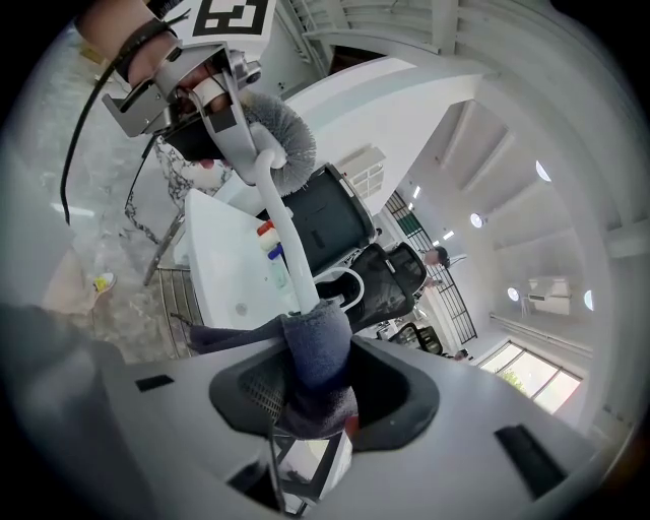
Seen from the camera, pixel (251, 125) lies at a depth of 4 inches.
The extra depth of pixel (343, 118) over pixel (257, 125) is 19 inches.
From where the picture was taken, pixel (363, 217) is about 32 inches away.
